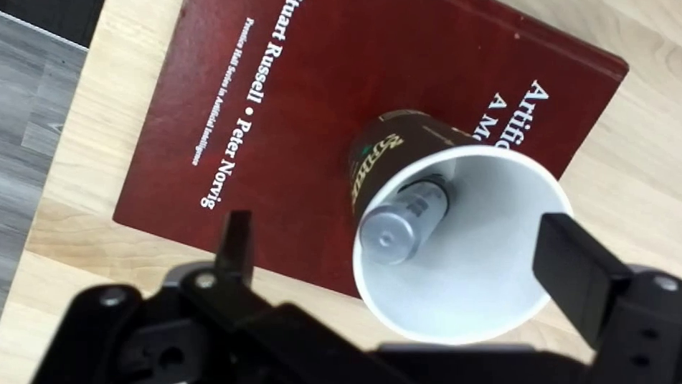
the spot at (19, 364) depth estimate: 36.5 centimeters.
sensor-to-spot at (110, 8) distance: 28.7 centimeters.
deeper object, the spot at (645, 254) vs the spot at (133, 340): The spot at (645, 254).
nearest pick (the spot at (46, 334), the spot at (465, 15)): The spot at (465, 15).
